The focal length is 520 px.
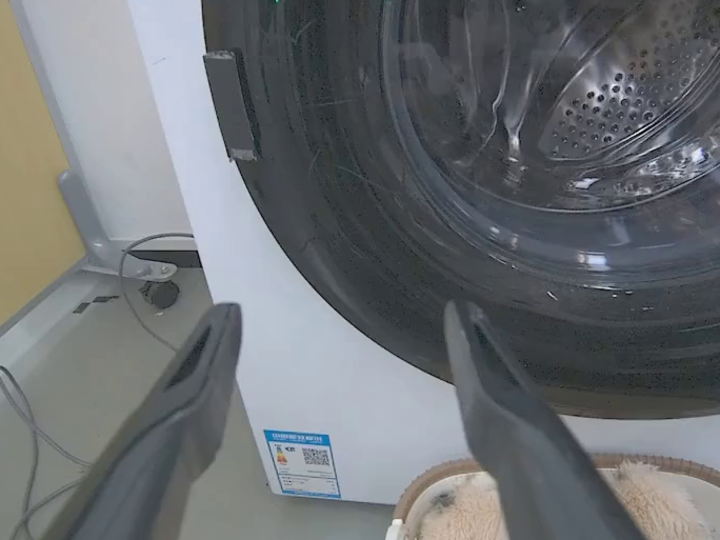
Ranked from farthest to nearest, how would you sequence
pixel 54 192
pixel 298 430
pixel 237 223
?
pixel 54 192, pixel 298 430, pixel 237 223

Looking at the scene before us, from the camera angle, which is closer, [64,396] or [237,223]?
[237,223]

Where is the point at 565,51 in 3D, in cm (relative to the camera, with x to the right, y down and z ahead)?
(13.2, -14.1, 33.5)

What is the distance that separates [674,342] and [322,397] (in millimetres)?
289

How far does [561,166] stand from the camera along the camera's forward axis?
37.3 centimetres

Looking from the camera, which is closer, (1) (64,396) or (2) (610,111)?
(2) (610,111)

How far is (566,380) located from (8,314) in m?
0.909

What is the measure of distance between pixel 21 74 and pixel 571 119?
0.911m

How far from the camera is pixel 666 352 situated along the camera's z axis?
1.161 ft

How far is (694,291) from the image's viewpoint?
1.128ft

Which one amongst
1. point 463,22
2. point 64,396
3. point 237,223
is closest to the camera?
point 463,22

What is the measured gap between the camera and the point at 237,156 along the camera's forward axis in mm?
324

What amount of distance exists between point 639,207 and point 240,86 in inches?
11.33

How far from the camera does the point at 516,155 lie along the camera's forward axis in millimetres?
374

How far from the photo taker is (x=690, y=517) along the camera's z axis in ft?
1.163

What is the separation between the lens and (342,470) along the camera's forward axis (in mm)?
534

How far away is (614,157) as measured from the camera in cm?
36.4

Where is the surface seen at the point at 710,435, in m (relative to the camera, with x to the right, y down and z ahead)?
(0.295, 0.140, 0.424)

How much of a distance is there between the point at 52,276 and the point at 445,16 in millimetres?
921

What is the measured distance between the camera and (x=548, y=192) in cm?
38.1

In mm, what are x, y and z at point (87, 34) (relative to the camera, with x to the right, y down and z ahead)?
(-463, -401, 870)

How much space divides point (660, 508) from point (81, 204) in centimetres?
105.1

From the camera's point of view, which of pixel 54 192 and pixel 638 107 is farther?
pixel 54 192
